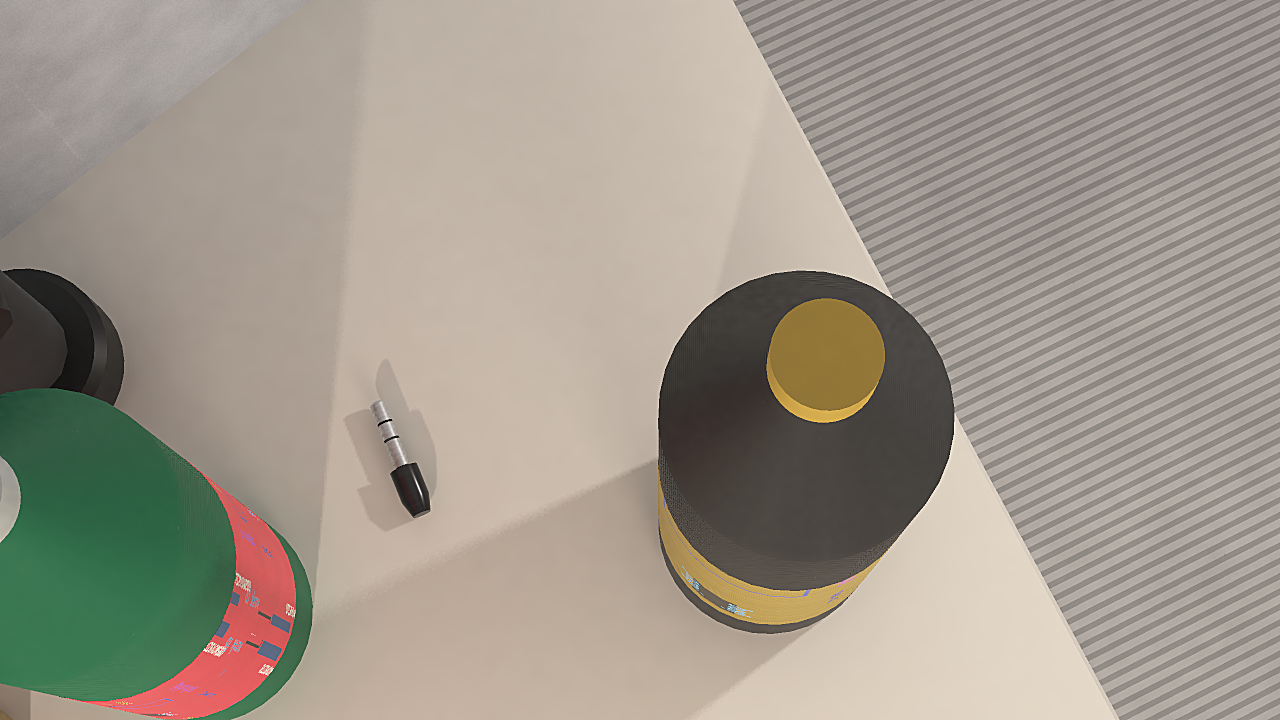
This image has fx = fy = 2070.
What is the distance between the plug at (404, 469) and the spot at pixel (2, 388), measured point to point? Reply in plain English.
About 15.9 cm, straight-line.

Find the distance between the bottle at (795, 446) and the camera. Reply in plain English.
56.4 cm or so.

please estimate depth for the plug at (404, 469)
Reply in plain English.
The plug at (404, 469) sits about 83.4 cm away.

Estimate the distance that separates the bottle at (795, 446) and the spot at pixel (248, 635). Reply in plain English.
About 25.0 cm.

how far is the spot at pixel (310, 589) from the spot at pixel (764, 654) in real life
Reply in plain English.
My estimate is 18.5 cm.

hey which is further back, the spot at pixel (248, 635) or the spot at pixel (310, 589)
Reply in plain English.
The spot at pixel (310, 589) is more distant.

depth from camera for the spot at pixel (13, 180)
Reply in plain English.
Somewhere near 83.5 cm.

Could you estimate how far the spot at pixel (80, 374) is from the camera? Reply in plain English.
Maybe 82.0 cm.

